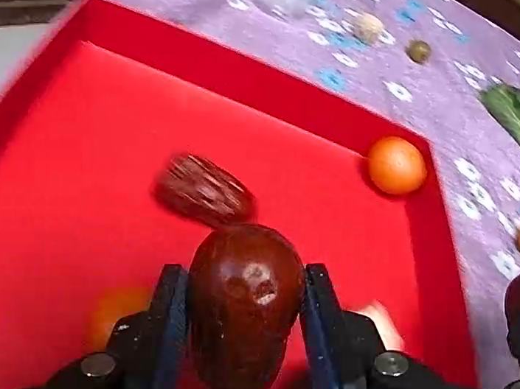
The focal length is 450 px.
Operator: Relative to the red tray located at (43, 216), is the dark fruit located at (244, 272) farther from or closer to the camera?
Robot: closer
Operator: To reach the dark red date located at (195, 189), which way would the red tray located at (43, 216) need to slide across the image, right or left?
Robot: right
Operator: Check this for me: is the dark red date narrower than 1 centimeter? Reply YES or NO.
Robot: NO
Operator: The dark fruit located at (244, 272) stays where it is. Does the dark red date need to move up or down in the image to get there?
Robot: down
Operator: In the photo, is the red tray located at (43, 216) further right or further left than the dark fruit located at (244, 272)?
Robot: left
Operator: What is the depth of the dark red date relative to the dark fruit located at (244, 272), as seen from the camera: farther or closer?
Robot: farther
